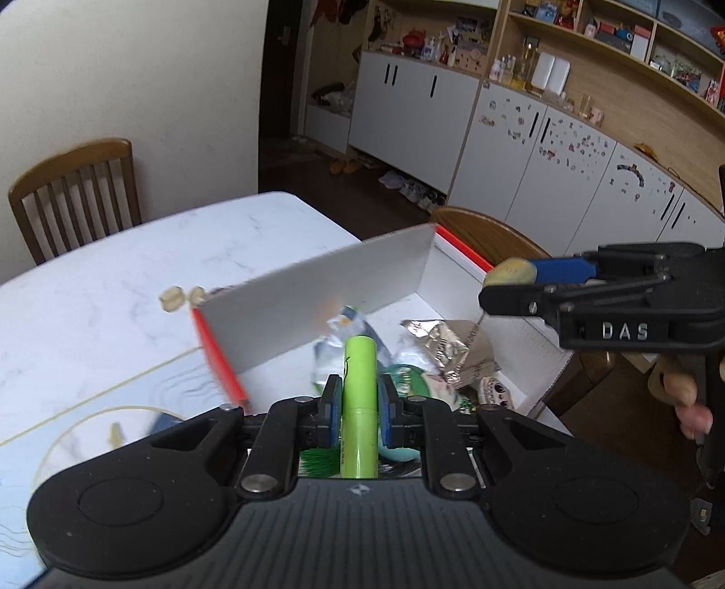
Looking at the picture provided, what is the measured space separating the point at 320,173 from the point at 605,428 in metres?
2.49

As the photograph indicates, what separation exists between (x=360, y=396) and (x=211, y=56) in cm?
124.1

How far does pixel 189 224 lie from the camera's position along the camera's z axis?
498 mm

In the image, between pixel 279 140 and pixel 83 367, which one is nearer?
pixel 83 367

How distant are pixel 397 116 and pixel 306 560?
2.43 meters

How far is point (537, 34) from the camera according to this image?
1.36m

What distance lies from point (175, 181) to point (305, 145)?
6.258 feet

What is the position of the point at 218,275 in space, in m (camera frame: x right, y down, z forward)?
(-0.188, -0.035, 0.426)

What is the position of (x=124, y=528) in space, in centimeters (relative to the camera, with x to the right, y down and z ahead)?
(-4.0, 3.9, 3.7)

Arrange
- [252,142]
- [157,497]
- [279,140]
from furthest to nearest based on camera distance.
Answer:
[279,140] > [252,142] > [157,497]

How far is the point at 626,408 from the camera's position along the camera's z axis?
1.25 meters

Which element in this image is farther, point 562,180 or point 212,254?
point 562,180

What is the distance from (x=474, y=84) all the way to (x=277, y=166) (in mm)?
1608

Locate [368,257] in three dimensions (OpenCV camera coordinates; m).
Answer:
(0.009, -0.045, 0.347)

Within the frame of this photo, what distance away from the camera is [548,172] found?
1.50 m

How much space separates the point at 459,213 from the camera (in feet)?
2.03

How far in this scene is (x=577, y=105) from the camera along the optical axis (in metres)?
1.42

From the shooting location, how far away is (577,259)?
18.3cm

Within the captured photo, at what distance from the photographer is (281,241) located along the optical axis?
1.634ft

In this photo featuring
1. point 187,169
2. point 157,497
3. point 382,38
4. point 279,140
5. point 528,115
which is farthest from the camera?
point 279,140

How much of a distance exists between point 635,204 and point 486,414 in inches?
69.94

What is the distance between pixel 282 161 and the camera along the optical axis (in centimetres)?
253.2

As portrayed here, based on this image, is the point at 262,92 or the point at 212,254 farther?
the point at 262,92
